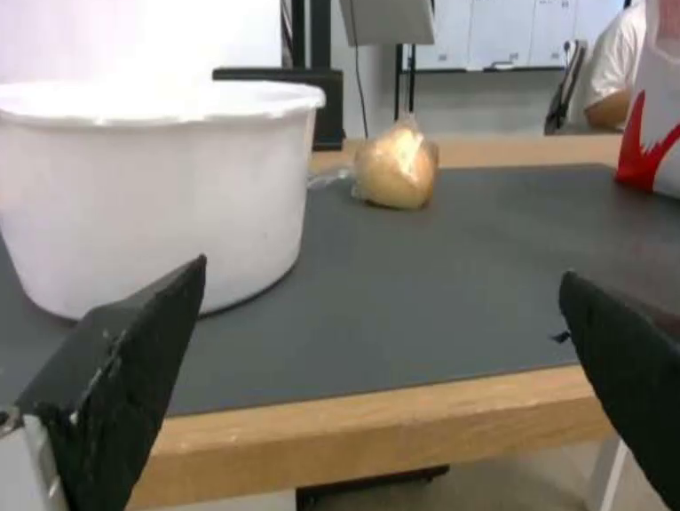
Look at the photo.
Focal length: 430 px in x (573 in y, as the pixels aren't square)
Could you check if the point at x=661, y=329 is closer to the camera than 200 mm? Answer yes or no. yes
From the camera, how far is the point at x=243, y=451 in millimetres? about 190 mm
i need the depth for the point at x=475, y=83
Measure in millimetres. about 2934 mm
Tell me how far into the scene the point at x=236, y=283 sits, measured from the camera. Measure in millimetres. about 262 mm
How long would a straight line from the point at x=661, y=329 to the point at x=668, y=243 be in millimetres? about 359 mm
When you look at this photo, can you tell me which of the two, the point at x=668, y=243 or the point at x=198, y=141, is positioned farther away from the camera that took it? the point at x=668, y=243
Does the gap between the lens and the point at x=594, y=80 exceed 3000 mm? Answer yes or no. no
